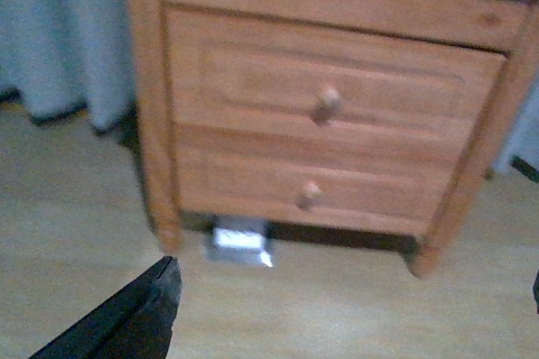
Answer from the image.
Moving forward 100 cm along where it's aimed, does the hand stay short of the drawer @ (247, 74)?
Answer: No.
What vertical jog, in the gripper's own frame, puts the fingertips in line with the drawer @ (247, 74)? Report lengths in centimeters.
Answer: Down: 7.6 cm.
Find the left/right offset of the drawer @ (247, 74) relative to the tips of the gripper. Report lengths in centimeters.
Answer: Left: 8.5 cm.
